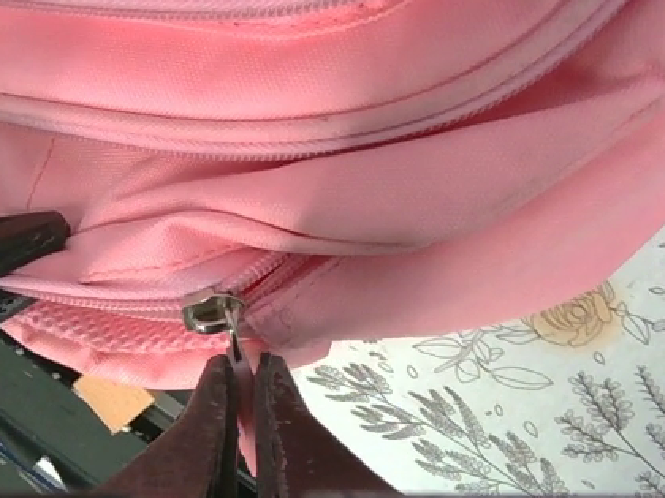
Which is closer to where the photo was taken from, point (651, 328) or point (46, 64)? Format: JSON
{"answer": "point (46, 64)"}
Where along the depth axis is point (292, 173), counting from the camera in mm? Format: JSON
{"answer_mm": 138}
Guess how far point (391, 299) is from the lens. Measure in mm. Format: JSON
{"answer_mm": 151}
From the camera, how far is point (146, 158) in mm? Format: JSON
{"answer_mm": 155}
Quick one: depth of point (518, 181) in mm? Format: JSON
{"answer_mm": 137}
depth from camera for point (399, 127)
Measure in mm. Format: JSON
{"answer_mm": 135}
